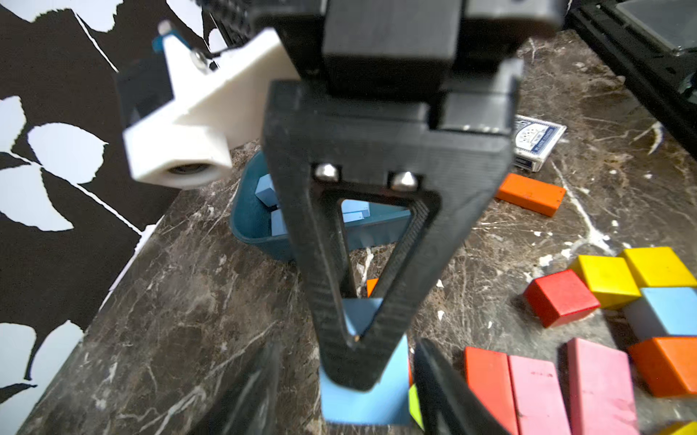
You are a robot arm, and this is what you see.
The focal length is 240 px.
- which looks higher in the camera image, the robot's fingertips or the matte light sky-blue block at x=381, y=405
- The robot's fingertips.
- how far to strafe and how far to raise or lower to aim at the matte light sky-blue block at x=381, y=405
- 1.3 centimetres right, 0.1 centimetres down.
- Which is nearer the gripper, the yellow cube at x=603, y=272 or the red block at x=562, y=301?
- The red block.
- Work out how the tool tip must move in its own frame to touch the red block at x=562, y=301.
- 16.8 centimetres right, 5.4 centimetres down, 7.4 centimetres forward.
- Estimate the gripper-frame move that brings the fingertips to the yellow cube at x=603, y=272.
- 20.3 centimetres right, 3.8 centimetres down, 8.6 centimetres forward.
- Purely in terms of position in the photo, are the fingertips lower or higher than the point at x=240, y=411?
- Higher.
